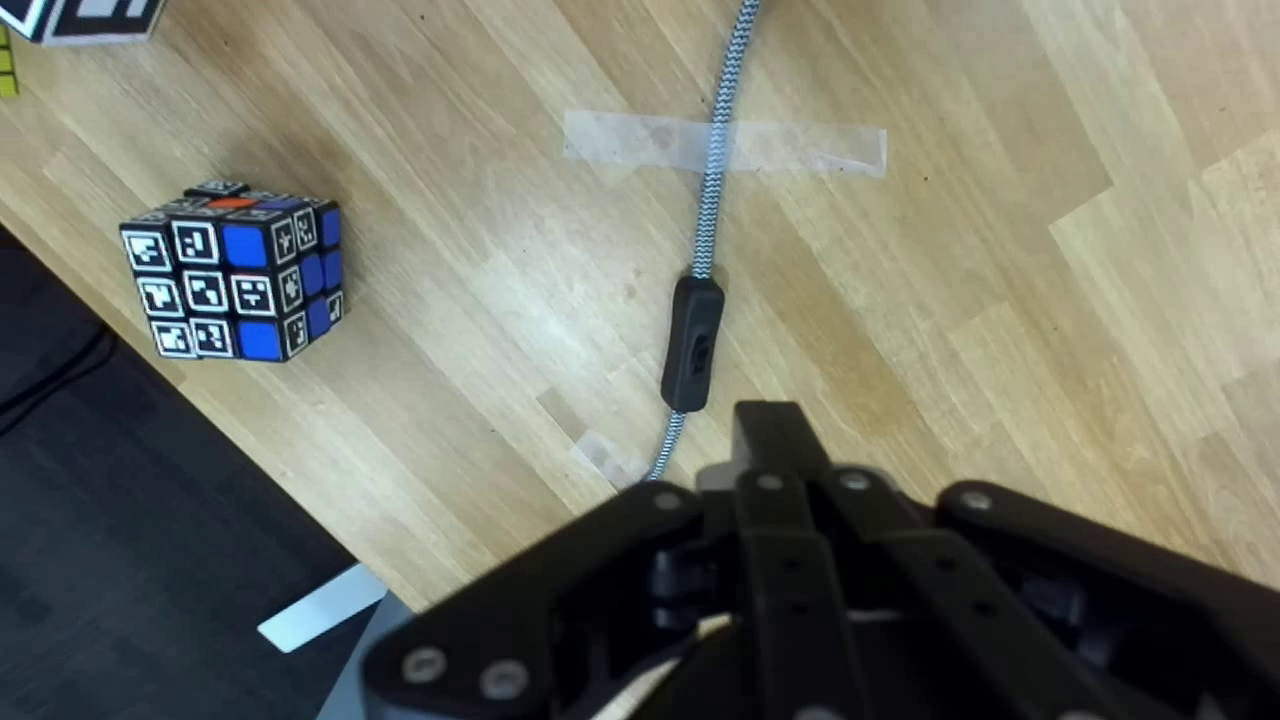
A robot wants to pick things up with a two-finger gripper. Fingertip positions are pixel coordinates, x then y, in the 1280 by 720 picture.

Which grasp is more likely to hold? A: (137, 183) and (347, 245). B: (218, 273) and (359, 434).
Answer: A

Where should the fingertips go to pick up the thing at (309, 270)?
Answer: [[178, 171], [327, 352]]

